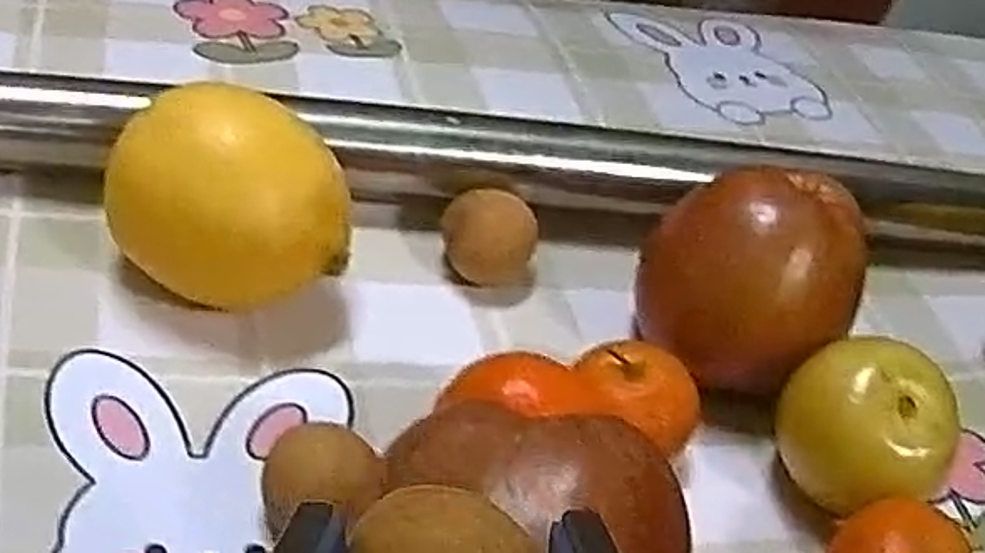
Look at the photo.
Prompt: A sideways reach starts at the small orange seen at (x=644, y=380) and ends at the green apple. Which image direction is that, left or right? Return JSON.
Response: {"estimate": "right"}

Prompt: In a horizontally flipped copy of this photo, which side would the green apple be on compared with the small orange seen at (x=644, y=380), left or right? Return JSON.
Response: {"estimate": "left"}

